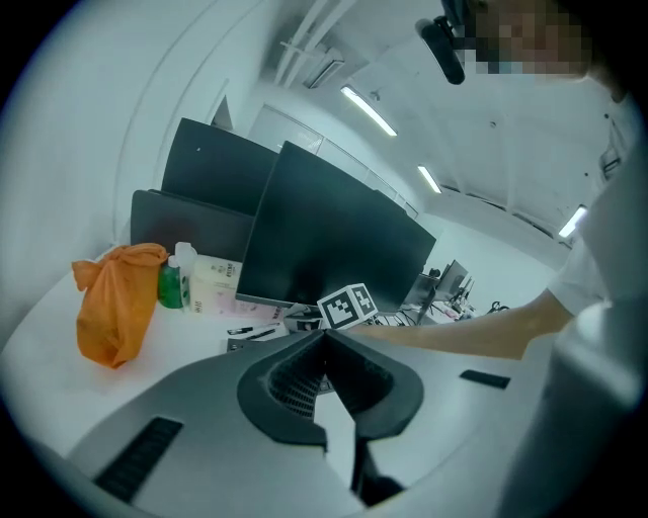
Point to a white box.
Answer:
(215, 282)

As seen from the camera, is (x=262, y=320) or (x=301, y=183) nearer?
(x=301, y=183)

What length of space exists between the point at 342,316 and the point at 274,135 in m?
2.833

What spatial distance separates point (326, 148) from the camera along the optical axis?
7.973 ft

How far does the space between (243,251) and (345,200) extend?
297 millimetres

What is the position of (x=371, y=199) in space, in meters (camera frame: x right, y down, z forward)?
(0.109, -0.128, 0.321)

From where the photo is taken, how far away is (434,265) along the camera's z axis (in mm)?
3868

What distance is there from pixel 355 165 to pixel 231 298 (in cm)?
327.4

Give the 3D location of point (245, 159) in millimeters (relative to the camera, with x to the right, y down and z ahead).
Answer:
(-236, -303, 398)

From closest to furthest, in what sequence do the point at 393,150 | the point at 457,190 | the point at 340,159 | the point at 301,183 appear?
the point at 301,183
the point at 340,159
the point at 393,150
the point at 457,190

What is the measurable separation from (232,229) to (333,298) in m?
0.305

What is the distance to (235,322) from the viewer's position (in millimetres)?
365

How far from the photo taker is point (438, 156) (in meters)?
2.748

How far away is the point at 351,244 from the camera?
13.66 inches

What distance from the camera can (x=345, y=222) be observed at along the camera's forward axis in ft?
1.050

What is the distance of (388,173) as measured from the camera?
318.5 centimetres

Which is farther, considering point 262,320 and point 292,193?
point 262,320

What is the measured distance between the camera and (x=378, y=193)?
321 millimetres
